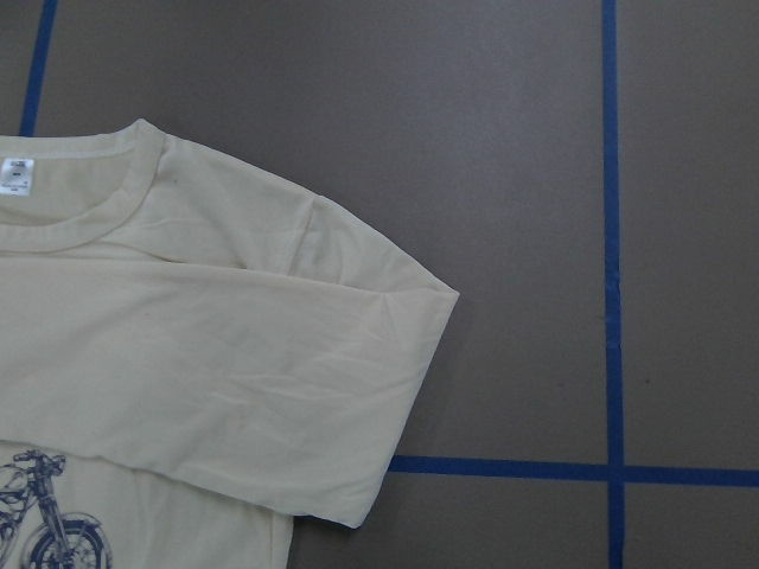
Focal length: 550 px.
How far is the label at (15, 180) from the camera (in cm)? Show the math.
Real size: about 2.5 cm
Edge pixels: (14, 195), (17, 159)
Size in the image = sqrt((17 - 14)^2 + (195 - 159)^2) = 36 px
Distance = focal length * real size / size in the image = 550 * 2.5 / 36 = 38.2 cm
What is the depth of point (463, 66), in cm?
38.2
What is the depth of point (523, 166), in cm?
36.9
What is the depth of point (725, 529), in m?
0.328
